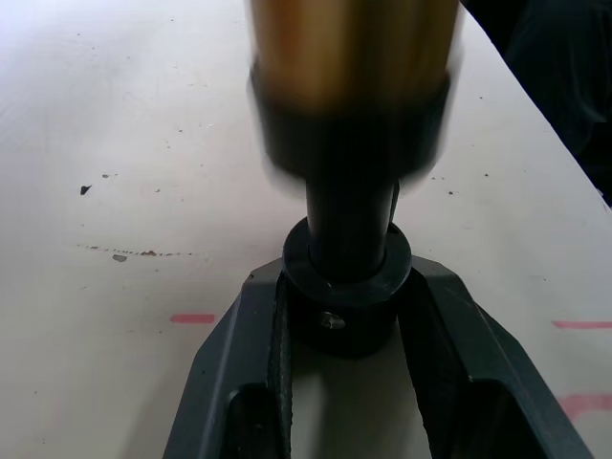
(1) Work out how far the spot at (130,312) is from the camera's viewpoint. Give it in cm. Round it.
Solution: 10 cm
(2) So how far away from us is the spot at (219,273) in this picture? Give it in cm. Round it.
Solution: 10 cm
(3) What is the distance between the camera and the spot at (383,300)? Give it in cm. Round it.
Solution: 7 cm
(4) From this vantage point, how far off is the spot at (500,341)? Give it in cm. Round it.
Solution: 6 cm
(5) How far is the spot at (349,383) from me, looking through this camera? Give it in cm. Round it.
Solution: 9 cm
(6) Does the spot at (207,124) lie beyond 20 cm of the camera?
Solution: no
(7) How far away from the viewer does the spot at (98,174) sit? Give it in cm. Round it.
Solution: 13 cm
